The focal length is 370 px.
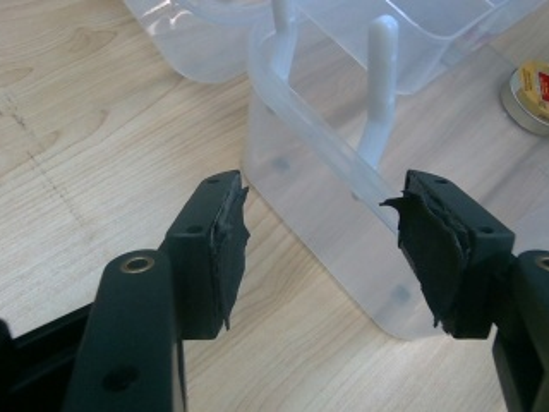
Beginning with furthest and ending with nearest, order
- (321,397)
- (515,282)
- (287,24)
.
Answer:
(321,397)
(287,24)
(515,282)

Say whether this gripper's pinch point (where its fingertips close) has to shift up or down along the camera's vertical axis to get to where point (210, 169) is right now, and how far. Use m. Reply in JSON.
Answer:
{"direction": "up", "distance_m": 0.021}

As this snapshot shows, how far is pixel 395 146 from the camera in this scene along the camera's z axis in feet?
0.961

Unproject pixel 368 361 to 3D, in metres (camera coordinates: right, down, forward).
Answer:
(0.056, 0.093, 0.219)

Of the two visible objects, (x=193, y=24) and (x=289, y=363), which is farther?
(x=193, y=24)

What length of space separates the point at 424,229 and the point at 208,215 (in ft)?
0.182

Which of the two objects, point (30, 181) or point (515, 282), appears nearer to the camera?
point (515, 282)

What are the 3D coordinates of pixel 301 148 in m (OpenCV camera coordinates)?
(0.015, -0.032, 0.208)

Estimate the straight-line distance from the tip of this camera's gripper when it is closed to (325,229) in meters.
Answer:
0.148

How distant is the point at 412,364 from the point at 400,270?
59 mm

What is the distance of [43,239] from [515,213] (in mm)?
331

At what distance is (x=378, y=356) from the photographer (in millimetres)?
221

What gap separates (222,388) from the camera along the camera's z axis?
0.661 ft

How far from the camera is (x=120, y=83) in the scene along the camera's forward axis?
278mm

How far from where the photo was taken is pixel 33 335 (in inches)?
2.68

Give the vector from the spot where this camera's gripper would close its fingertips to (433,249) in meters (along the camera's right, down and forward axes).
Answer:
(0.028, 0.016, -0.016)

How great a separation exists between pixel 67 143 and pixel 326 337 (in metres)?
0.207

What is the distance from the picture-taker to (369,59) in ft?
0.447

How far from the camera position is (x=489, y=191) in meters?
0.290

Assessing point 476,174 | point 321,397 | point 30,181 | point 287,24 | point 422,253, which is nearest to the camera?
point 422,253

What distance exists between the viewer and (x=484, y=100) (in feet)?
1.094

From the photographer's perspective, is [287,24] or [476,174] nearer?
[287,24]

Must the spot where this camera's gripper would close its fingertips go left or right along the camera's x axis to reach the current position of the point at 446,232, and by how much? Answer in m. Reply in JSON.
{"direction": "right", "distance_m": 0.029}

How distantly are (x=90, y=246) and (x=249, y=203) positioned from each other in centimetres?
9.9

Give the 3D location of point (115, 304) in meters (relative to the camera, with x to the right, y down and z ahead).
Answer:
(-0.027, 0.017, 0.064)

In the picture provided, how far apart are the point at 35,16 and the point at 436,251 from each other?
337mm

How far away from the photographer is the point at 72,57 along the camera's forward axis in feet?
0.920
